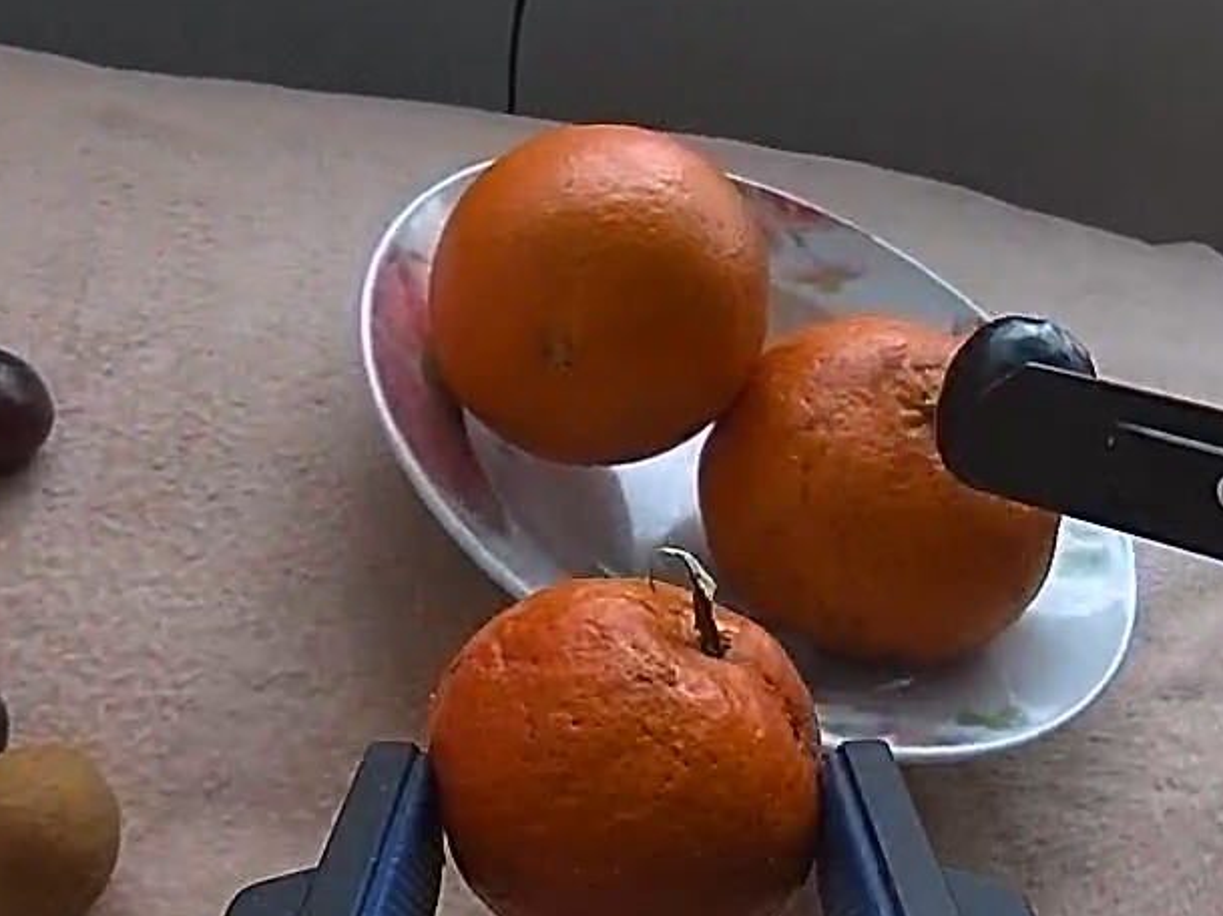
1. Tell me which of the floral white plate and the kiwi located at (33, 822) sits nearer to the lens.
kiwi
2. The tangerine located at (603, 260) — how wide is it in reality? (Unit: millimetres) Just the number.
61
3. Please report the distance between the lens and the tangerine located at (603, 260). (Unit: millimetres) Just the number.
207
